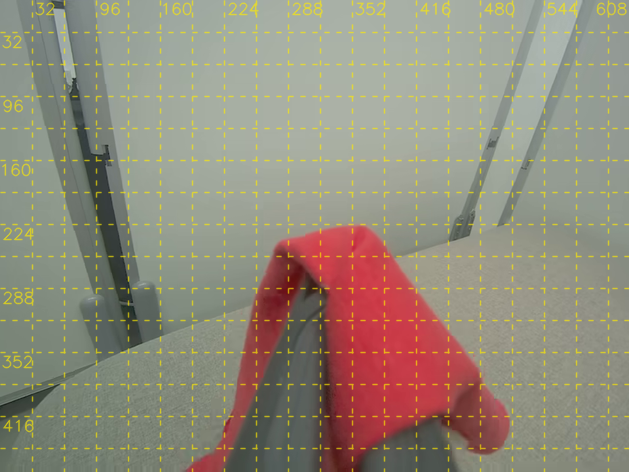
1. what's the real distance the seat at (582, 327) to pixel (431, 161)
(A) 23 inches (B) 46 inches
A
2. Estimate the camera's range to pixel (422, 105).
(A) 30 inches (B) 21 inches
A
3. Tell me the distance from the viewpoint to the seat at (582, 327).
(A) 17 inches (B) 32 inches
A
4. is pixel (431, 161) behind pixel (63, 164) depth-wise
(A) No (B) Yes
B
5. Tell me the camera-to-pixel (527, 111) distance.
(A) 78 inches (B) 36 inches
B
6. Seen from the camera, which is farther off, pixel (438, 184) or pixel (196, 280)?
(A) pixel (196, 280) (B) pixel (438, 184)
B
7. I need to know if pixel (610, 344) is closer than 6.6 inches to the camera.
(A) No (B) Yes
A
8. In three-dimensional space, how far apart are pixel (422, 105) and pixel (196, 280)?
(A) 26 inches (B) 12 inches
A
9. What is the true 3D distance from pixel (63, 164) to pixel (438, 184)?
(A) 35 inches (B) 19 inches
A
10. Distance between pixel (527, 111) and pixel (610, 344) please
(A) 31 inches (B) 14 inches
A
